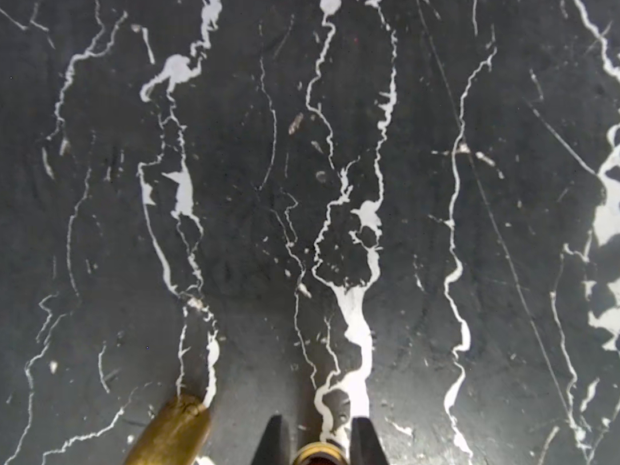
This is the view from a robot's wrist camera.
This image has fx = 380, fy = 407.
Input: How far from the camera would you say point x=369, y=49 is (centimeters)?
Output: Roughly 12.9 centimeters.
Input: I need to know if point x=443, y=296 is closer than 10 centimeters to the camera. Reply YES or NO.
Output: NO
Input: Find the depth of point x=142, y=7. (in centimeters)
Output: Roughly 13.0 centimeters from the viewpoint.
